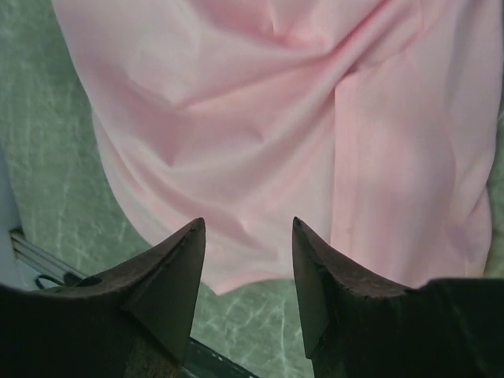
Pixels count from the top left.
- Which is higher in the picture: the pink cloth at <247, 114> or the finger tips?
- the pink cloth at <247, 114>
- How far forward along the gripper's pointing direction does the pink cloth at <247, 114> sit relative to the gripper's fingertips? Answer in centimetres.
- 16.0 centimetres
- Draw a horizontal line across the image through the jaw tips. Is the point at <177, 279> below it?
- yes
